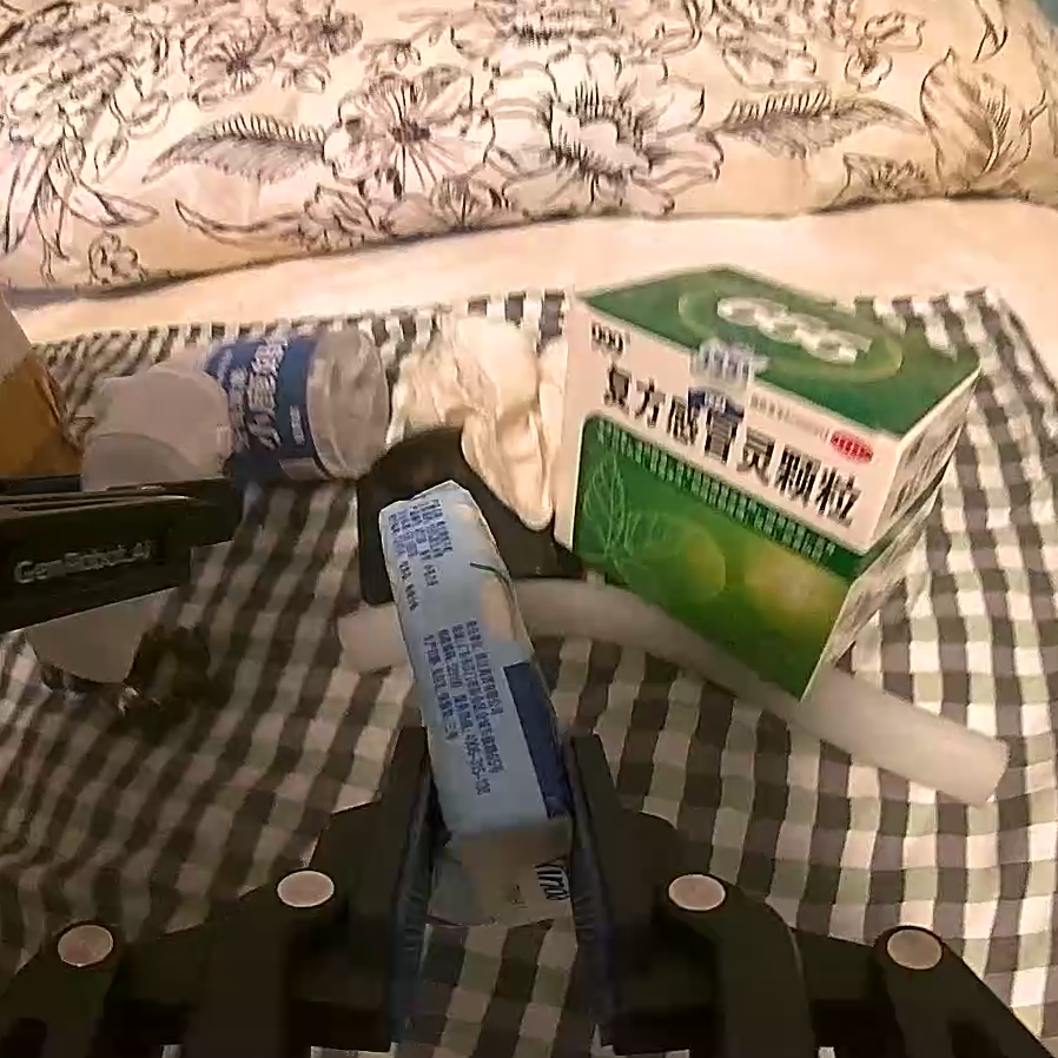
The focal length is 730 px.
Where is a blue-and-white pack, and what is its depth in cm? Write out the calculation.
Position in the image: (496, 754)
Endpoints: (423, 715), (545, 689)
Span in pixels = √((545 - 423)² + (715 - 689)²) = 125 px
Real span ≈ 1.9 cm
Depth = focal length × real span / span in pixels = 730 × 1.9 / 125 = 11.1 cm
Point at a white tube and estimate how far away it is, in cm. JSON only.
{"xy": [855, 718], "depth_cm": 18.1}
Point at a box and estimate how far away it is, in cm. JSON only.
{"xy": [758, 441], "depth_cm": 15.0}
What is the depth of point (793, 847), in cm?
17.1
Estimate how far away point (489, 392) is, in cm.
20.3
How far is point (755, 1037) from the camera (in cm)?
5.4
